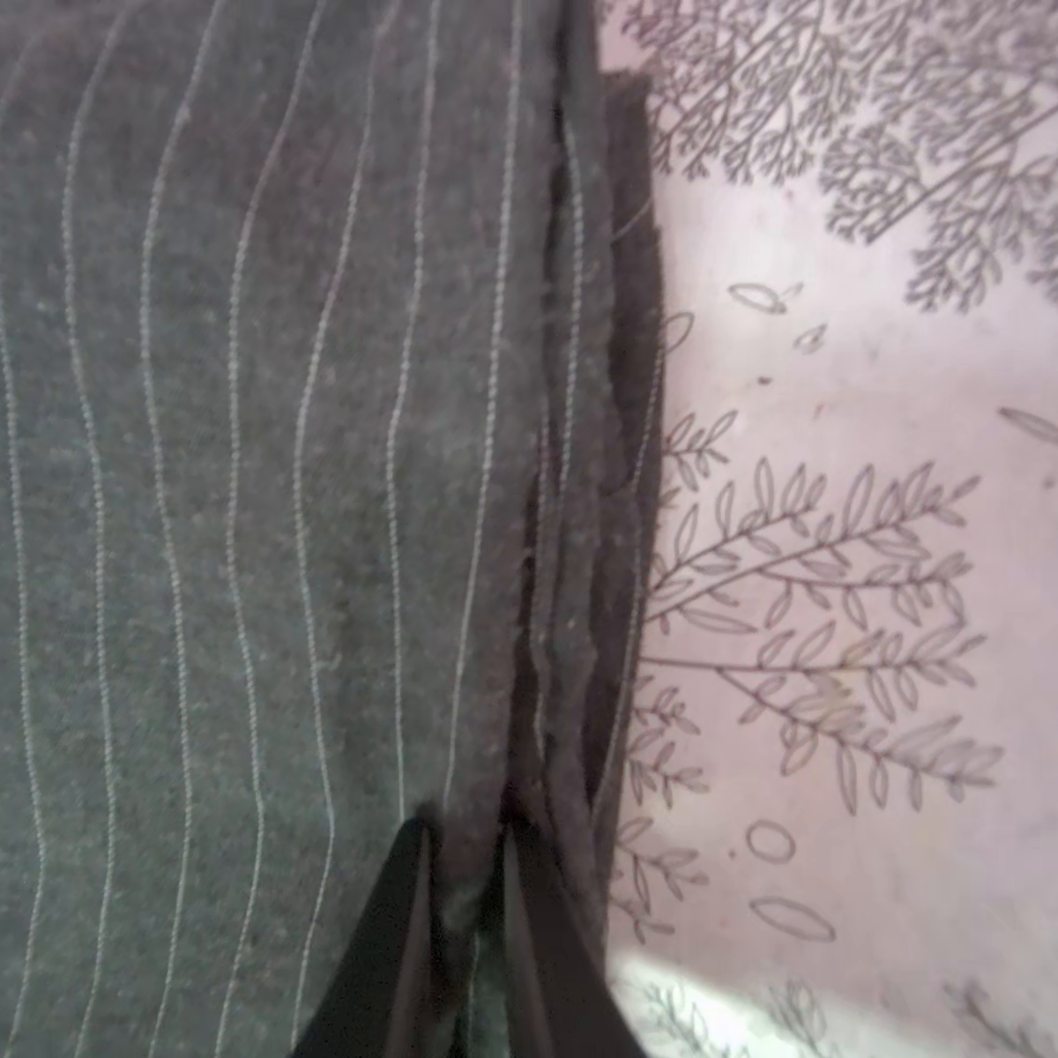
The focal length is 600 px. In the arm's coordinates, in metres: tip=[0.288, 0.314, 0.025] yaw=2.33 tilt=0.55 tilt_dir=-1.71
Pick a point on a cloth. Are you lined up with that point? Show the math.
Cloth: at (128, 570)
Where the gripper would land: (463, 854)
Offset right in the picture ≈ -0.049 m
Offset up in the picture ≈ 0.043 m
Picture right, in the arm's axes = (cos(yaw), sin(yaw)) = (cos(2.33), sin(2.33)) = (-0.688, 0.725)
Picture up, in the arm's axes = (-sin(yaw), cos(yaw)) = (-0.725, -0.688)
Move = offset right * picture right + offset up * picture up = -0.049 * (-0.688, 0.725) + 0.043 * (-0.725, -0.688) = (0.003, -0.065) m
New position = tip + move = (0.288, 0.314) + (0.003, -0.065) = (0.291, 0.249) m
Length of the move = sqrt(0.003^2 + (-0.065)^2) = 0.065 m
Lined up (within 0.02 m)? 0.065 >= 0.02, so no
